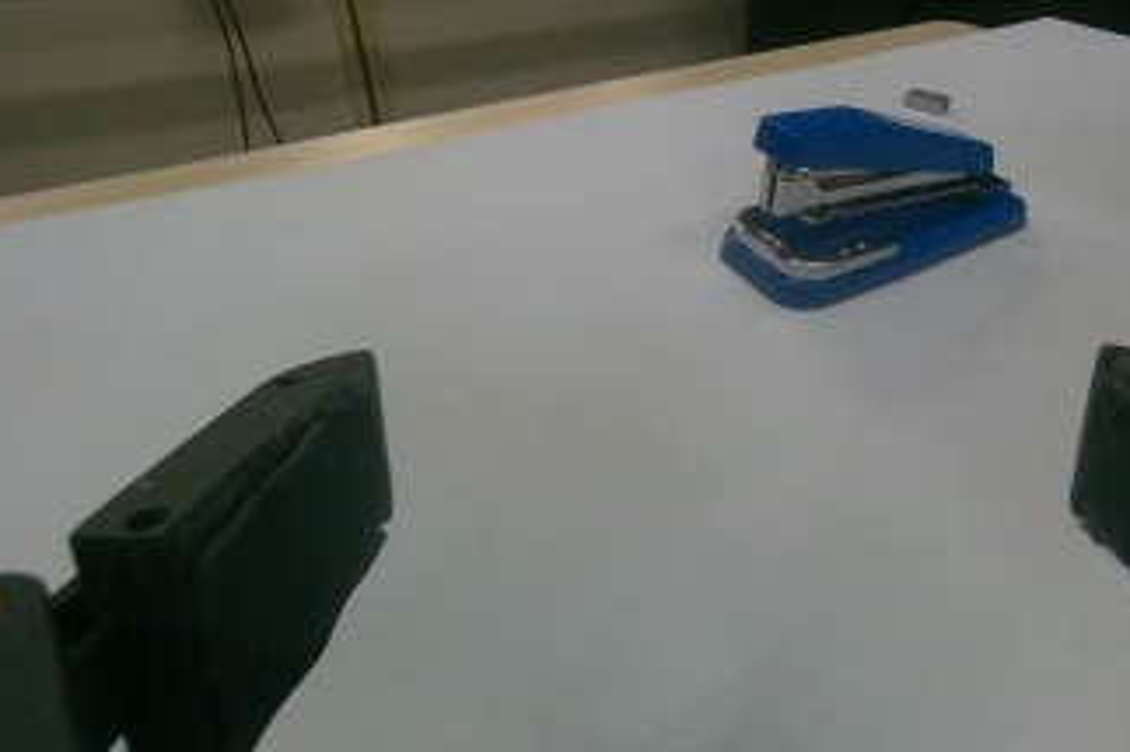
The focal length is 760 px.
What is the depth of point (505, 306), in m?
0.28
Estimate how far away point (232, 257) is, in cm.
30.8
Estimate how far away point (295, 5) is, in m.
1.27
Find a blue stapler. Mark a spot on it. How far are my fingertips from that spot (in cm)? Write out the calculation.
Where the fingertips would meet: at (719, 383), depth ≈ 11.4 cm
Blue stapler: at (883, 197), depth ≈ 29.6 cm
Forward = object depth − fingertip depth = 29.6 − 11.4 = 18.2 cm
Right of the fingertips ≈ 7.9 cm
Down from the fingertips ≈ -6.0 cm
Total distance = √(forward² + right² + down²) = √(18.2² + 7.9² + (-6.0)²) = 20.7 cm
